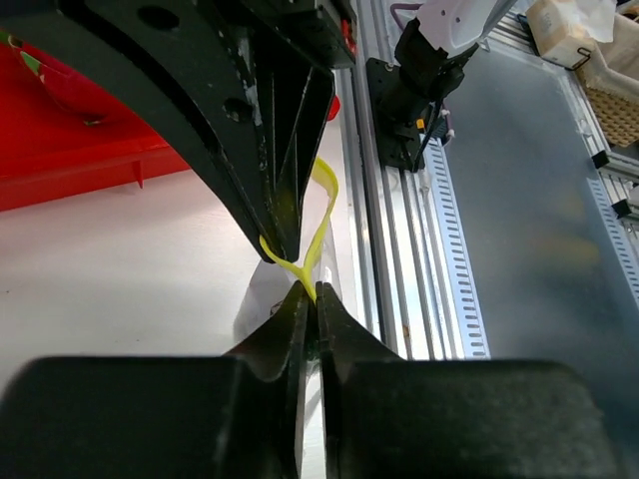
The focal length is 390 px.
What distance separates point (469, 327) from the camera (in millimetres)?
468

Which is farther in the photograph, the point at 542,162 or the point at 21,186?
the point at 542,162

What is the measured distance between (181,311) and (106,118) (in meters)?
0.201

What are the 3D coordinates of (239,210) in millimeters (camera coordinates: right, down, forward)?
(-30, -12, 143)

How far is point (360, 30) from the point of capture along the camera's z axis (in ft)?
2.097

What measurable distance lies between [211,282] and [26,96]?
0.843ft

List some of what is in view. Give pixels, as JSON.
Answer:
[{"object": "yellow-green zipper", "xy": [332, 187]}]

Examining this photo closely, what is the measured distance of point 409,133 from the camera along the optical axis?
55.3 centimetres

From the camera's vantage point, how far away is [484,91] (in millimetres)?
709

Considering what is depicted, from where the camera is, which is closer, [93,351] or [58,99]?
[93,351]

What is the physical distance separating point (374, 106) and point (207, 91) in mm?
495

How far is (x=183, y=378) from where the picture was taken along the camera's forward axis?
3.8 centimetres

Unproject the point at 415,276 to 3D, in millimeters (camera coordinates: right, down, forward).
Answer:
(114, 41, 469)

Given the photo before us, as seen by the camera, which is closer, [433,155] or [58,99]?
[58,99]

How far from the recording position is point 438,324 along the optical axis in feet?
1.487

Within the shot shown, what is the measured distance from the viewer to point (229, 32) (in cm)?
8.8

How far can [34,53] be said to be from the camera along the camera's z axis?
12.60 inches
